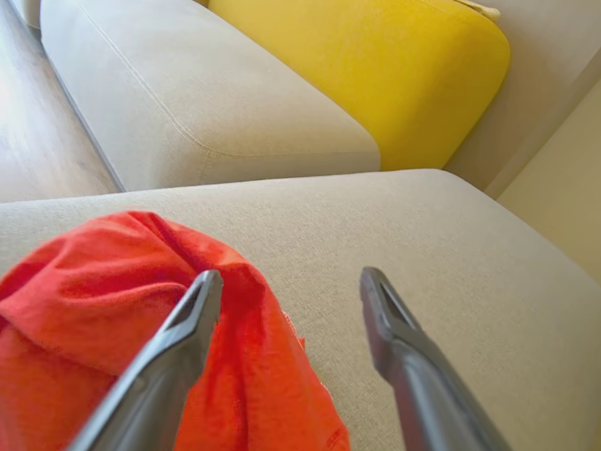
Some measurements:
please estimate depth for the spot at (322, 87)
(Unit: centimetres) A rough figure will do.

around 103 cm

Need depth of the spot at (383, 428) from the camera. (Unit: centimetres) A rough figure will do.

around 27 cm

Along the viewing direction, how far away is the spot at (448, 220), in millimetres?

around 585 mm

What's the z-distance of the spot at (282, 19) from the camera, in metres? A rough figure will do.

around 1.10 m

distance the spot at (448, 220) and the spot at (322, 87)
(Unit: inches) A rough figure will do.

around 24 in

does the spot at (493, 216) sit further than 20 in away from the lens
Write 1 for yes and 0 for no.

1

